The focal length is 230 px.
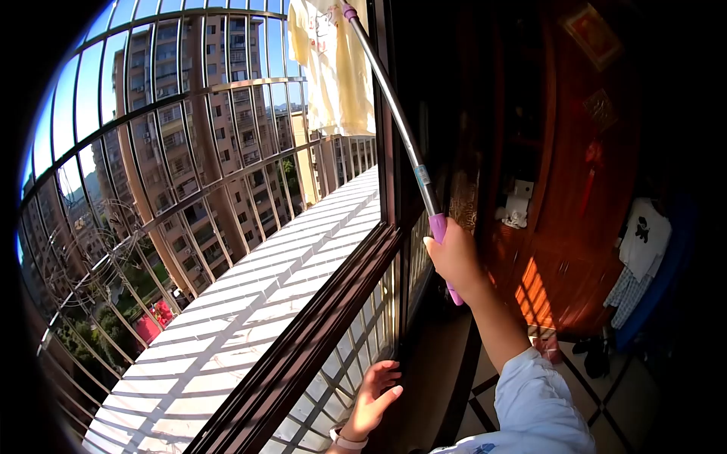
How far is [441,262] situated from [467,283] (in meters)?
0.046

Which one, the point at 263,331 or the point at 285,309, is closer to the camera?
the point at 263,331

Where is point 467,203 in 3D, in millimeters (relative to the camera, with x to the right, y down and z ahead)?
(498, -206, 1161)

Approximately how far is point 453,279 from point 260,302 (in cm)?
63.3

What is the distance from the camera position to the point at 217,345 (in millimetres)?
514

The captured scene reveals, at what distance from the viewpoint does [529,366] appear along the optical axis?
0.806 ft

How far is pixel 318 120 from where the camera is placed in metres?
0.870

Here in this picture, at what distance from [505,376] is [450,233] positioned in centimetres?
24.2

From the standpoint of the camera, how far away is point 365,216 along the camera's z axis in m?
1.118

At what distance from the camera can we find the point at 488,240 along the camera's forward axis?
1.335 m

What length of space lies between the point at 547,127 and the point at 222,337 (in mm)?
1651

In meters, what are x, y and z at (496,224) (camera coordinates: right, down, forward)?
(0.761, -0.109, 1.303)

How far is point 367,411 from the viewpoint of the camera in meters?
0.271

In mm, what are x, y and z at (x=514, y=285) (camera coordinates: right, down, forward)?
(1016, 314, 1447)

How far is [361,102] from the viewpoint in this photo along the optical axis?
2.331ft

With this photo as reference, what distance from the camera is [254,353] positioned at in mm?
513

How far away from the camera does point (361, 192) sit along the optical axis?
1365 mm

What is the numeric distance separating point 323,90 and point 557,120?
113.7cm

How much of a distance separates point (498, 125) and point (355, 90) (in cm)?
76.0
